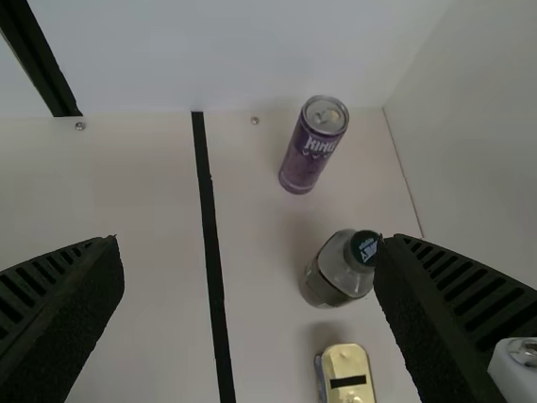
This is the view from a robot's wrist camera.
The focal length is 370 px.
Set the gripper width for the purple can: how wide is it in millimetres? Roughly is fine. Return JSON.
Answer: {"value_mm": 52}
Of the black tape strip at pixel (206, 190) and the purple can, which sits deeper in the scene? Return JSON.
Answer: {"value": "black tape strip"}
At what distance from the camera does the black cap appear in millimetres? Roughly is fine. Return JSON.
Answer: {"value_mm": 350}
